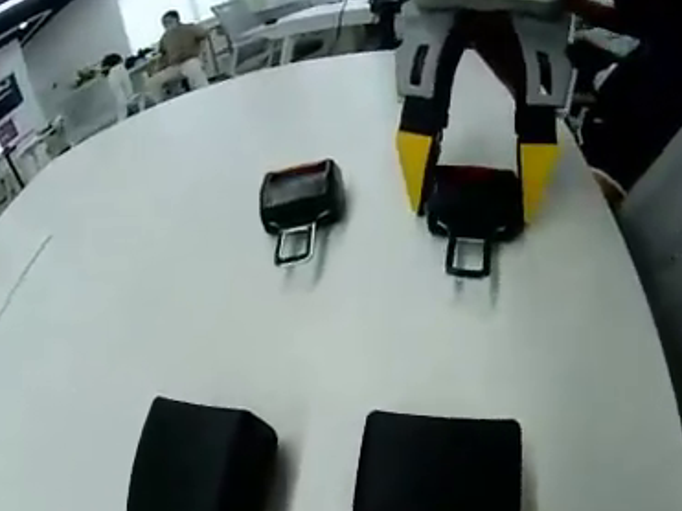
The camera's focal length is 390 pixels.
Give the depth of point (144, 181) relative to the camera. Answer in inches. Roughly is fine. 15 in
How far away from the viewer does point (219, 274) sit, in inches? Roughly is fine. 9 in
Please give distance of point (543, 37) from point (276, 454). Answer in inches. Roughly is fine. 10 in
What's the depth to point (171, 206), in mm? 308 mm
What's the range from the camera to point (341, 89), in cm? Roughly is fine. 45 cm
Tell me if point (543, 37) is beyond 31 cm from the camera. nope
